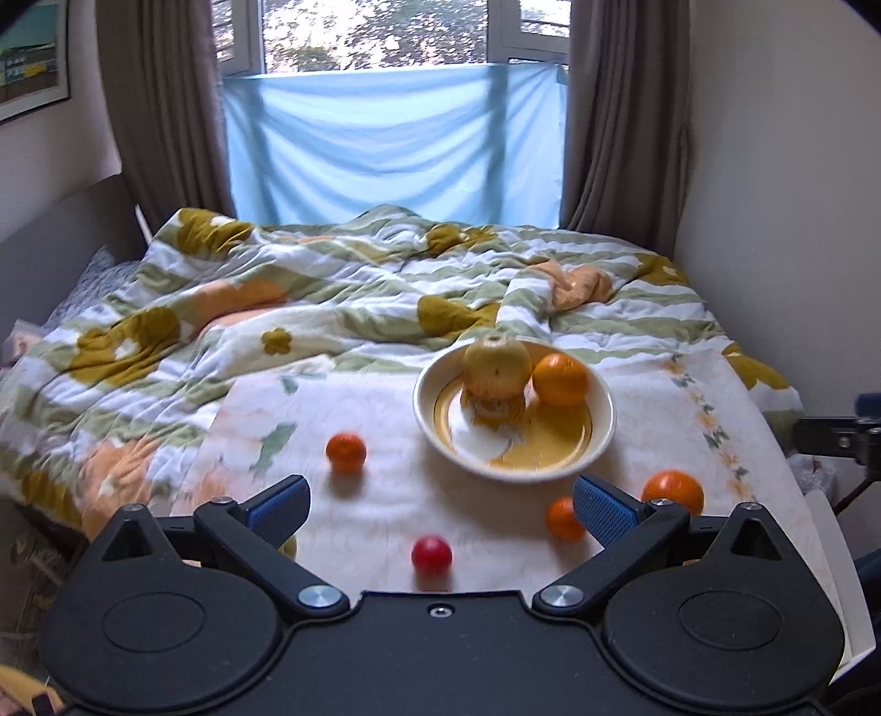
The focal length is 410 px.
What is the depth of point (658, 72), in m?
0.943
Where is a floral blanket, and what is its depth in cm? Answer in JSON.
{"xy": [108, 408], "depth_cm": 66.3}
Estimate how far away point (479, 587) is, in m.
0.283
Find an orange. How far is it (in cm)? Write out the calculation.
Location: (558, 376)
Opposite edges: (532, 380), (588, 380)
Size in the image = 588 - 532 = 56 px
Physical size: about 5.7 cm
Depth = focal length * physical size / size in the image = 410 * 5.7 / 56 = 41.7 cm
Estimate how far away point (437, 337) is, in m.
0.826
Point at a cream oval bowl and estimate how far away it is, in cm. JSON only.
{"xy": [445, 369], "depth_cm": 44.1}
